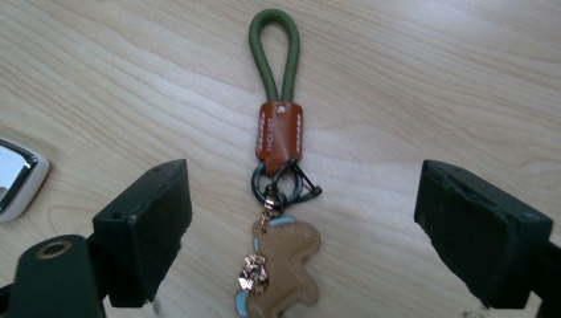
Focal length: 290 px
| the point at x=230, y=204 camera range (meters) | 0.159 |
| point-to-point distance the point at x=24, y=220–the point at x=318, y=143 (meters) | 0.171 |
| distance the point at x=306, y=305 to the point at x=424, y=278 (meters) | 0.062 |
